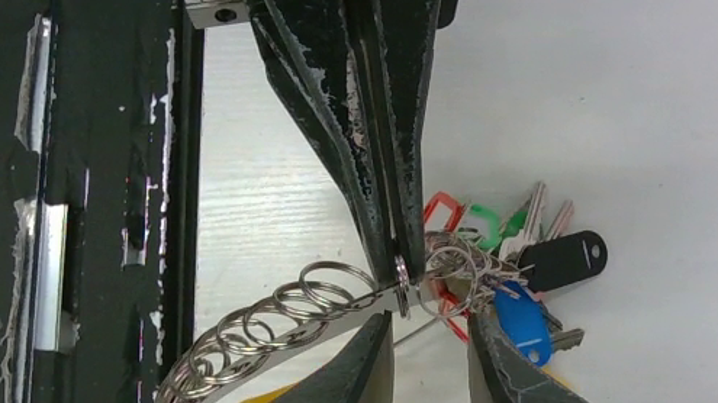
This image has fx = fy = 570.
how far sideways is the blue tag located at (520, 315) from the tool tip
Report lengths in centimeters.

right: 3.7cm

does the black tag located at (572, 258) fall within 6cm of gripper tips

no

How much does the wrist need to advance for the fingertips to be even with the blue tag located at (520, 315), in centimeters?

approximately 5.4cm

